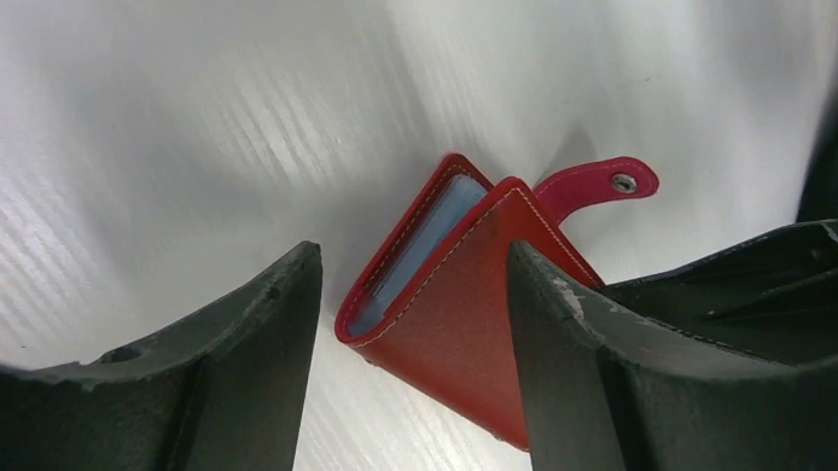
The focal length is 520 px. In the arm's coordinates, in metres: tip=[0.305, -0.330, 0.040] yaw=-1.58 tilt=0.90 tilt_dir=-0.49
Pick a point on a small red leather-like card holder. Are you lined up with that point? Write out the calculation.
Small red leather-like card holder: pixel (437, 341)
Going straight down, the gripper lands at: (367, 232)
Error right in the picture ≈ 0.012 m
Error up in the picture ≈ -0.032 m
Picture right, in the arm's axes = (cos(yaw), sin(yaw)) = (cos(-1.58), sin(-1.58)) = (-0.009, -1.000)
Picture up, in the arm's axes = (-sin(yaw), cos(yaw)) = (1.000, -0.009)
Move = error right × picture right + error up × picture up = 0.012 × (-0.009, -1.000) + (-0.032) × (1.000, -0.009) = (-0.032, -0.012) m
Target = tip + move = (0.305, -0.330) + (-0.032, -0.012) = (0.273, -0.342) m
Length of the move = √((-0.032)² + (-0.012)²) = 0.034 m
Lined up (within 0.02 m)? 0.034 ≥ 0.02, so no
